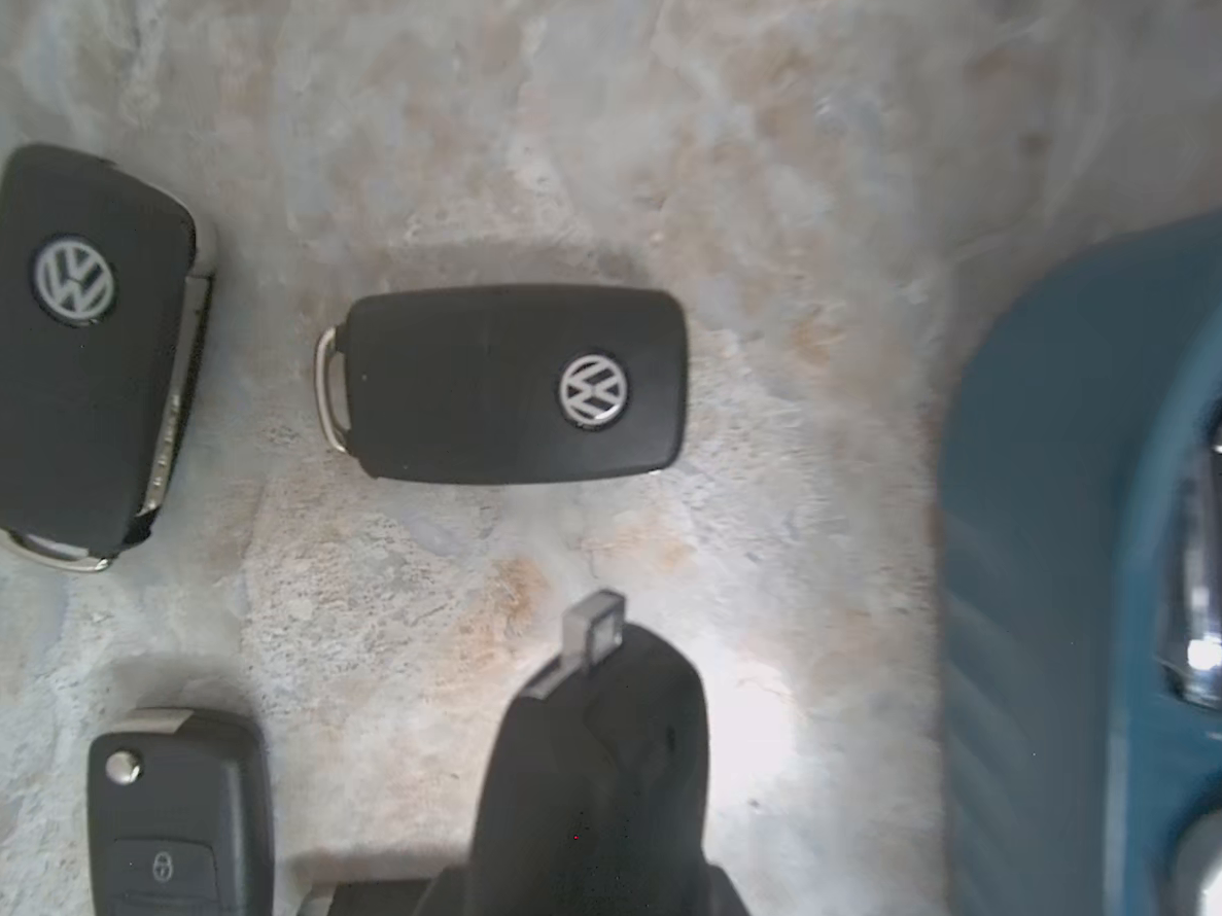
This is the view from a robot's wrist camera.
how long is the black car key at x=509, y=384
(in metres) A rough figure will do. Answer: I'd say 0.07 metres.
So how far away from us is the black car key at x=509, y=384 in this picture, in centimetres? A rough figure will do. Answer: Somewhere near 12 centimetres.
